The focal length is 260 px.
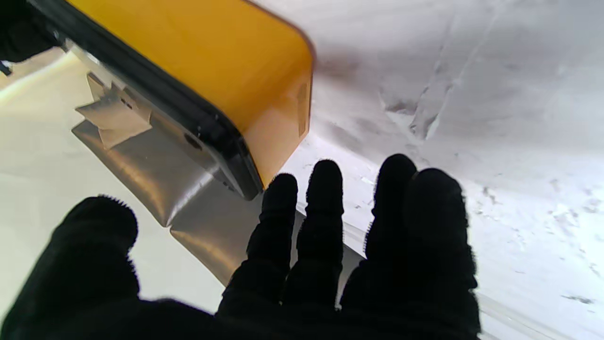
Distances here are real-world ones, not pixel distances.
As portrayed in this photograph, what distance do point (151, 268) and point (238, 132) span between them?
0.474m

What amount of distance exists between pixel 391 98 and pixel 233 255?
0.425 meters

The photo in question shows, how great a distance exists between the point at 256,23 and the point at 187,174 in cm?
48.8

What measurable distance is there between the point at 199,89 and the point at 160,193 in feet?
1.653

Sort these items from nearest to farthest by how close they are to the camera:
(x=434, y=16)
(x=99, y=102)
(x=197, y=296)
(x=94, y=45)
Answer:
(x=434, y=16) → (x=94, y=45) → (x=197, y=296) → (x=99, y=102)

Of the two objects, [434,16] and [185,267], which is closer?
[434,16]

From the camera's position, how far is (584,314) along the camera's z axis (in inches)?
6.57

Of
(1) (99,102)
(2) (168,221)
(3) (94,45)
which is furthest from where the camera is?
(1) (99,102)

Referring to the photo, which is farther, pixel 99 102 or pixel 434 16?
pixel 99 102

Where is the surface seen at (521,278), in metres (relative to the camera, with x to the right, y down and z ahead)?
(0.160, 0.075, 0.183)

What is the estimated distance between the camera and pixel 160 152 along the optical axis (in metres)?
0.592

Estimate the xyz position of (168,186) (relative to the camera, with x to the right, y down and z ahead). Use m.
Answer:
(-0.278, 0.026, 0.547)

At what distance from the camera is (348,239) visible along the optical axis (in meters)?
0.410

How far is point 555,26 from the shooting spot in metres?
0.073

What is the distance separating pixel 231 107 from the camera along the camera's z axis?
0.357 feet

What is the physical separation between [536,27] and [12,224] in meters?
0.797

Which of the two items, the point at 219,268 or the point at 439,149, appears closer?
the point at 439,149

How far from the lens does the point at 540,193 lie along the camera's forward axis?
119 millimetres

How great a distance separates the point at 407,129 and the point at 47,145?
0.810 meters

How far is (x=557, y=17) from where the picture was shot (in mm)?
71

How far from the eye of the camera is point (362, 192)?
0.801 ft

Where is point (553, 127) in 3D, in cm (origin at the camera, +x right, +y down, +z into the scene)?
(9.4, -1.7, 9.4)

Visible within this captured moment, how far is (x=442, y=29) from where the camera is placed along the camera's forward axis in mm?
93
